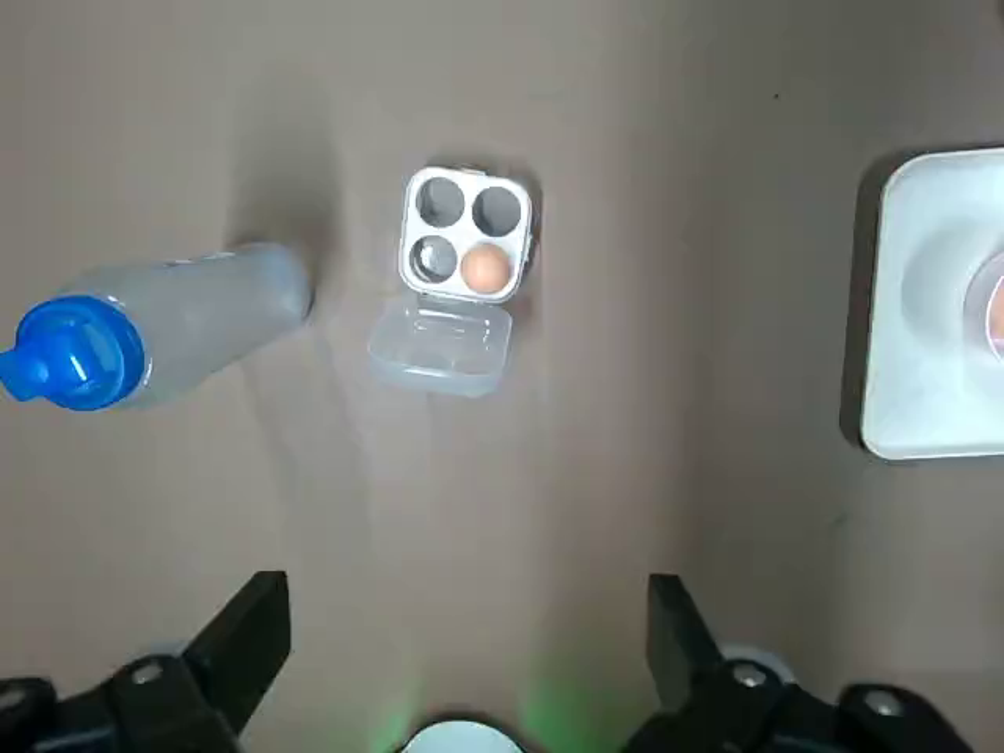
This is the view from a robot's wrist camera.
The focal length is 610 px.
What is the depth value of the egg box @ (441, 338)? 19.0 in
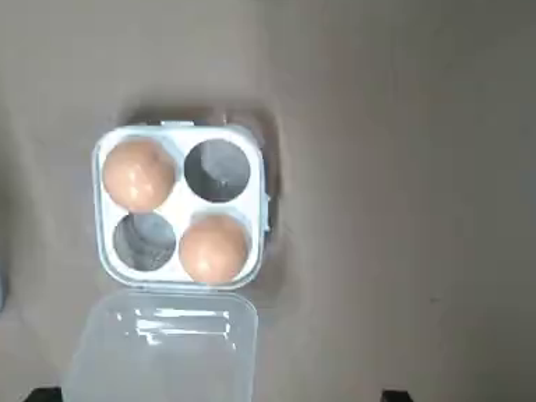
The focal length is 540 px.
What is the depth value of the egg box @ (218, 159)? 13.3 in
